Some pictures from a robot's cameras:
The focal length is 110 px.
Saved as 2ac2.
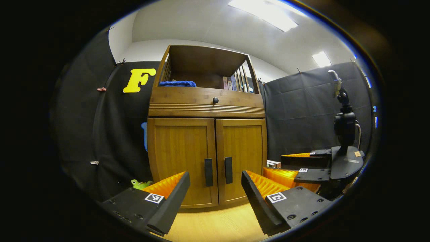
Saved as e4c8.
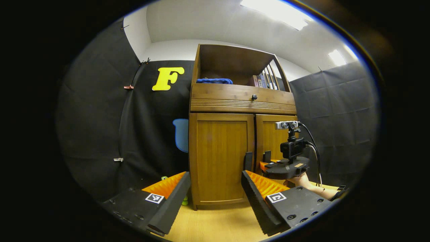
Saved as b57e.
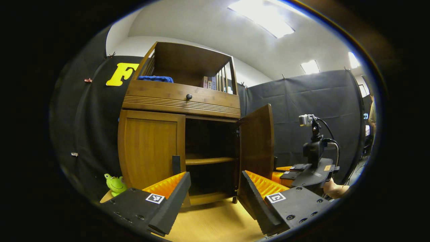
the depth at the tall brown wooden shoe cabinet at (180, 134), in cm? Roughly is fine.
42

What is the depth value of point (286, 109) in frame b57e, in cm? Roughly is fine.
108

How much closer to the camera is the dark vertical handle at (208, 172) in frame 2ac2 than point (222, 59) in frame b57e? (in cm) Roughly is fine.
36

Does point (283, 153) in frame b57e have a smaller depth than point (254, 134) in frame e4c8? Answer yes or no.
no

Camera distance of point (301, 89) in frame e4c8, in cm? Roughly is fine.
109

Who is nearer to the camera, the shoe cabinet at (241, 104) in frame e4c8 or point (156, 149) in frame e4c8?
shoe cabinet at (241, 104) in frame e4c8

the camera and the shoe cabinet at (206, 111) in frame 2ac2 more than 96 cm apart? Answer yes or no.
no

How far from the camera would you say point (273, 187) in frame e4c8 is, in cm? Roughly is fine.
8

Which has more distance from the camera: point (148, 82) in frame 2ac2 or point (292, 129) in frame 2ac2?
point (292, 129) in frame 2ac2

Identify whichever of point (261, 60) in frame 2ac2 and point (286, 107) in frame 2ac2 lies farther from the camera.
point (261, 60) in frame 2ac2

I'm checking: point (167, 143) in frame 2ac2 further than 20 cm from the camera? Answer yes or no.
yes

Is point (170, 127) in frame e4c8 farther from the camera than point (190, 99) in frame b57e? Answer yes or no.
yes

